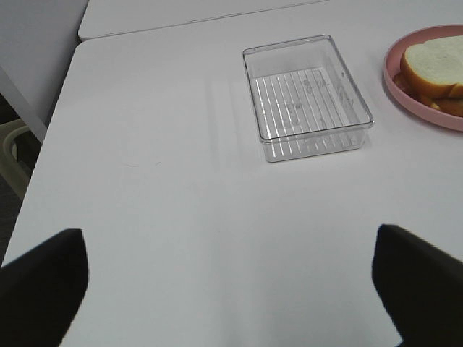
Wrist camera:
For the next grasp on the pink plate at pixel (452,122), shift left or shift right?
right
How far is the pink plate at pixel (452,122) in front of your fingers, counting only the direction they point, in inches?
12.3
